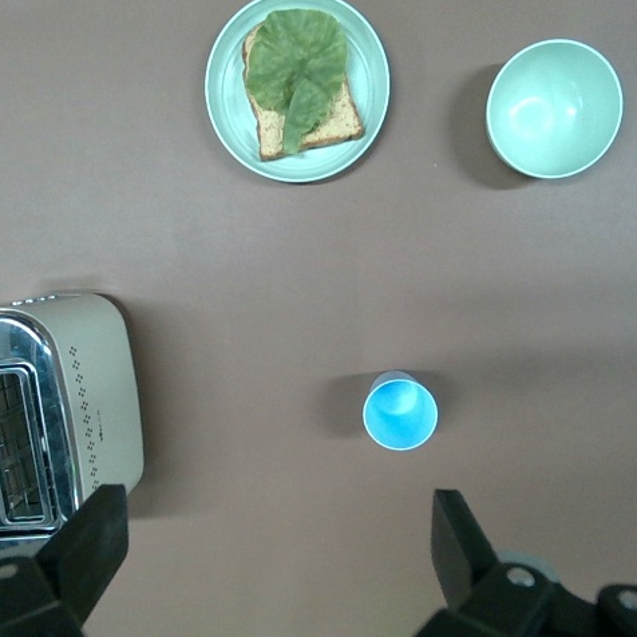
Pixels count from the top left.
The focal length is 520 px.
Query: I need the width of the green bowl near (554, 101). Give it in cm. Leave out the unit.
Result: 13.2
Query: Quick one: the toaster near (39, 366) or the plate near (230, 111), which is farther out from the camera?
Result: plate
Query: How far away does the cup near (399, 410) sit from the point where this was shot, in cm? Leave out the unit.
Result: 61.5
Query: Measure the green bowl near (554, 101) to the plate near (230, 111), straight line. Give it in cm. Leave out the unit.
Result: 35.3
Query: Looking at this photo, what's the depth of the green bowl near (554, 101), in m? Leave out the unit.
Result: 0.557
